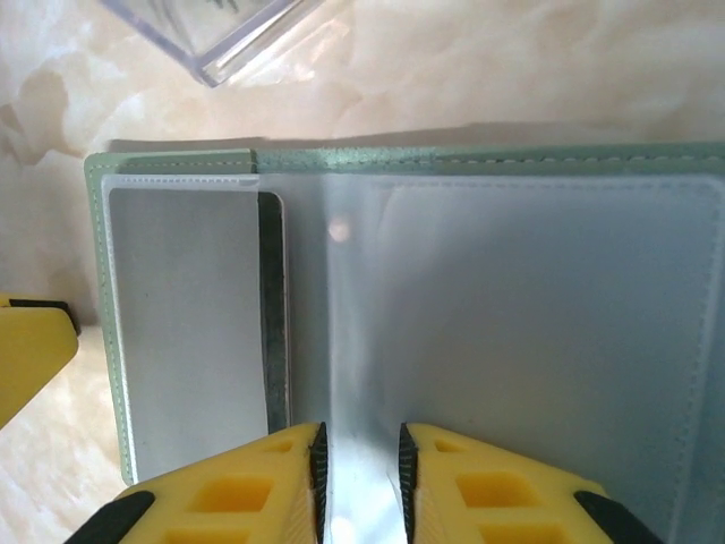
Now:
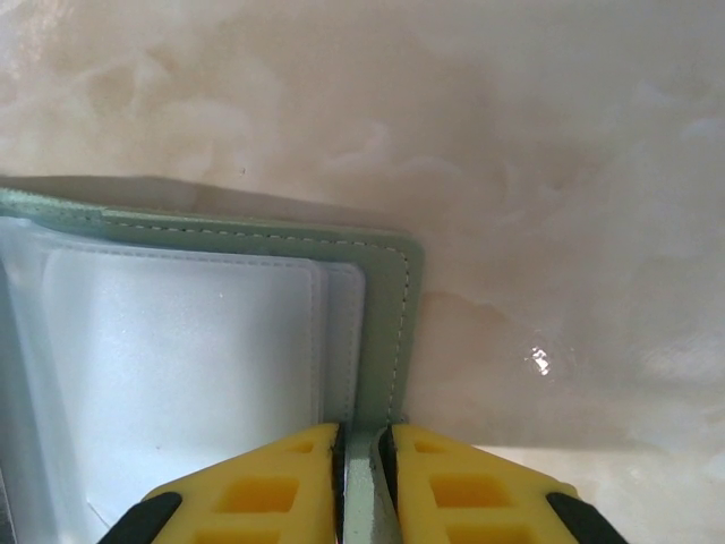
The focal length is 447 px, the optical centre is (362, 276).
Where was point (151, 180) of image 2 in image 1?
[586, 128]
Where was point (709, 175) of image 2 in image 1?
out of view
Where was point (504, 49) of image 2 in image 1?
out of view
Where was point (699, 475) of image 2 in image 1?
out of view
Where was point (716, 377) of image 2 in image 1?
out of view
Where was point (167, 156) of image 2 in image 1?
[617, 98]
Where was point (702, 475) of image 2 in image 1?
out of view
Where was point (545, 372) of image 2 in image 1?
out of view
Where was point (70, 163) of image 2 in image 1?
[491, 111]
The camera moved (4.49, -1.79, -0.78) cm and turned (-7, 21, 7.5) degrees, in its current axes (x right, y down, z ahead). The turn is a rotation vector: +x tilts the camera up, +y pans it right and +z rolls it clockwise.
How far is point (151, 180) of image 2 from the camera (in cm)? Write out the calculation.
Match in image 1: (586, 128)
Lens distortion: small
With the camera's turn undone = (586, 128) rotated by (7, -21, -7.5) degrees = (389, 66)
Shift in x = 389 − 151 = 238 px
Pixels from centre = 389 − 362 = 27 px
Depth = (focal length × move right − pixels from centre × move ahead) / shift = (447 × 4.49 − 27 × (-0.78)) / 238 = (2007.03 − (-21.06)) / 238 = 2028.09 / 238 = 8.5 cm
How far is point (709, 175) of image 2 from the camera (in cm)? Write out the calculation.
Match in image 1: out of view, so can't triangulate
Estimated depth ≈ 7.5 cm
